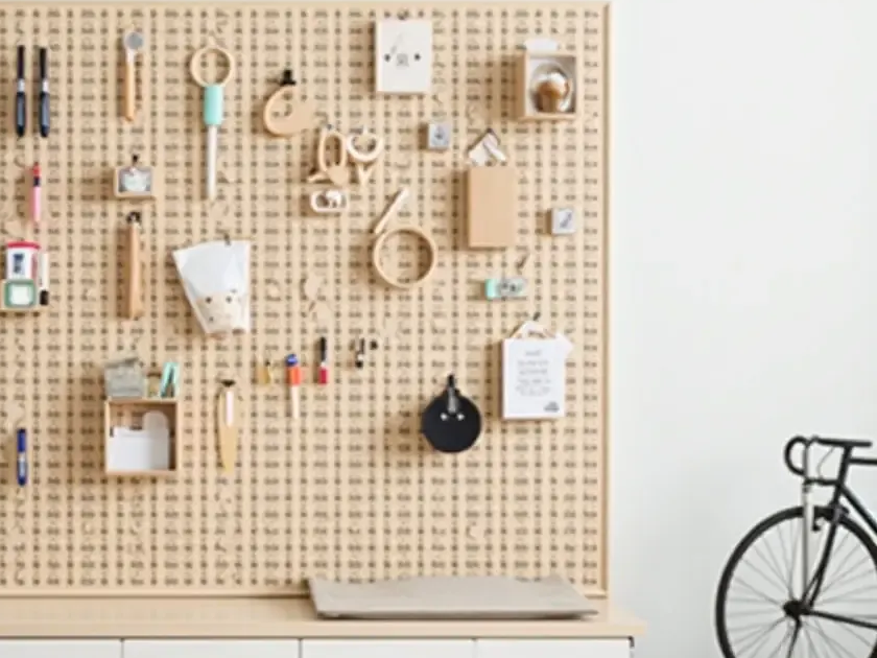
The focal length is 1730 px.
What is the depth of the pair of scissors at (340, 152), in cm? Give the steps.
Edges: (314, 147), (382, 157)
Real size parallel to the image plane ≈ 17.2 cm
Size in the image = √((382 - 314)² + (157 - 147)²) = 69 px
Depth = focal length · real size / size in the image = 1730 · 17.2 / 69 = 431.2 cm
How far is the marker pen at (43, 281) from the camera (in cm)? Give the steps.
Edges: (43, 250), (43, 306)
Real size parallel to the image plane ≈ 14.0 cm
Size in the image = 306 - 250 = 56 px
Depth = focal length · real size / size in the image = 1730 · 14.0 / 56 = 432.5 cm
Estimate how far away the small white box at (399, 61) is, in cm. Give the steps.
Edges: (403, 18), (403, 95)
Real size parallel to the image plane ≈ 19.2 cm
Size in the image = 95 - 18 = 77 px
Depth = focal length · real size / size in the image = 1730 · 19.2 / 77 = 431.4 cm
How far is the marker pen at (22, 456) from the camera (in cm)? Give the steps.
Edges: (22, 427), (22, 486)
Real size parallel to the image plane ≈ 14.8 cm
Size in the image = 486 - 427 = 59 px
Depth = focal length · real size / size in the image = 1730 · 14.8 / 59 = 434.0 cm
